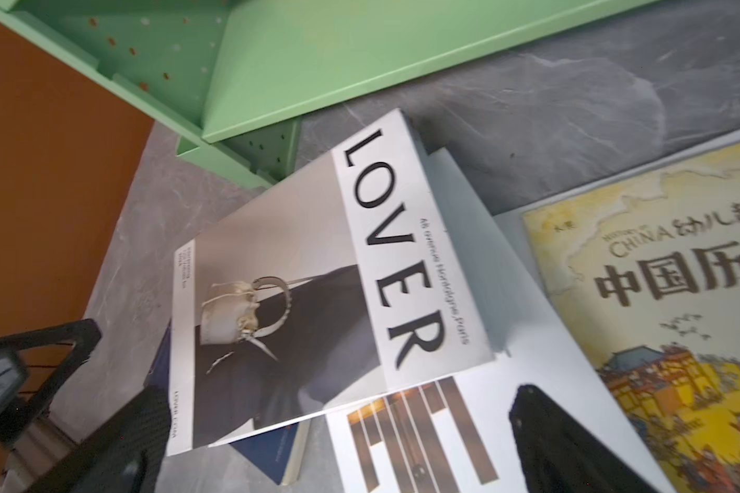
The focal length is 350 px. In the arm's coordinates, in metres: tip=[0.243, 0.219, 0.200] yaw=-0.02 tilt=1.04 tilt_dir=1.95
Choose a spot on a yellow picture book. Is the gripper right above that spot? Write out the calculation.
Yellow picture book: at (717, 333)
Where the gripper would land: (485, 398)
Gap right in the image ≈ 0.120 m
Gap up in the image ≈ 0.030 m
Image right, in the arm's axes = (cos(yaw), sin(yaw)) = (cos(-0.02), sin(-0.02)) = (1.000, -0.020)
Image up, in the arm's axes = (-sin(yaw), cos(yaw)) = (0.020, 1.000)
Move = gap right × image right + gap up × image up = 0.120 × (1.000, -0.020) + 0.030 × (0.020, 1.000) = (0.121, 0.028) m
New position = tip + move = (0.243, 0.219) + (0.121, 0.028) = (0.364, 0.247) m
Length of the move = √(0.121² + 0.028²) = 0.124 m
Lined up (within 0.02 m)? 0.124 ≥ 0.02, so no
